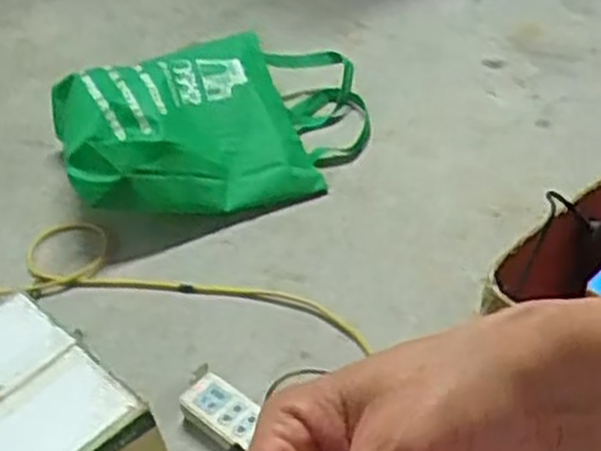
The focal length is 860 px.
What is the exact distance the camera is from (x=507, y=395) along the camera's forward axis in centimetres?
28.6

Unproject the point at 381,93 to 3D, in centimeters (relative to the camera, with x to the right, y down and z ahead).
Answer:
(12.8, -21.0, 137.2)

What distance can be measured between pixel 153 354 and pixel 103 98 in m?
0.404

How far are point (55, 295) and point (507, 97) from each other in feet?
2.423

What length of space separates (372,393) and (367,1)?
1469 mm

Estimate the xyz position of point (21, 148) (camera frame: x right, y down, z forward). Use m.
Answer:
(-0.455, -0.126, 1.439)

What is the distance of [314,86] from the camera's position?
1409 millimetres

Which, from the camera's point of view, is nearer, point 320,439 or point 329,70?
point 320,439

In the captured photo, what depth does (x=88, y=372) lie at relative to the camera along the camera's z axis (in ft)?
2.920

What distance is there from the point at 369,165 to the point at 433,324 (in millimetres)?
311

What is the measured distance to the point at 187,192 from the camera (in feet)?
3.906

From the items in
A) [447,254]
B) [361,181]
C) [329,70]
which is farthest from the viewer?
[329,70]

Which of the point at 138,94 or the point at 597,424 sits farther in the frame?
the point at 138,94

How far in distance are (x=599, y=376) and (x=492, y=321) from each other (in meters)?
0.042

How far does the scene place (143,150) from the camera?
3.941 feet

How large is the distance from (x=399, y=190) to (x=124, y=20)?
2.731ft

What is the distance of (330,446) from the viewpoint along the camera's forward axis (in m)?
0.284

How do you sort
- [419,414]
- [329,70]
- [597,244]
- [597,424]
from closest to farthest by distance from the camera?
1. [419,414]
2. [597,424]
3. [597,244]
4. [329,70]

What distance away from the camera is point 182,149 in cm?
121.1

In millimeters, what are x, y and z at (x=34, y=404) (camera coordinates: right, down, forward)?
(-267, 180, 876)

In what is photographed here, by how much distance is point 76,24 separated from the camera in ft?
5.931

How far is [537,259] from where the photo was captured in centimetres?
81.1
